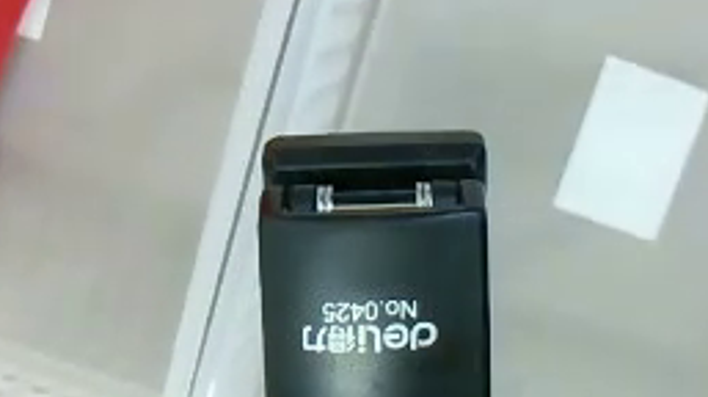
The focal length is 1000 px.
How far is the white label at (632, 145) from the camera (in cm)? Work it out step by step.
Real size ≈ 5.0 cm
Edges: (605, 223), (658, 75)
Apparent size = √((658 − 605)² + (223 − 75)²) = 157 px
Depth = focal length × real size / apparent size = 1000 × 5.0 / 157 = 31.8 cm
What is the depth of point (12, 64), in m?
0.314
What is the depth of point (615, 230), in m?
0.313
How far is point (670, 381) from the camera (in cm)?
32.3
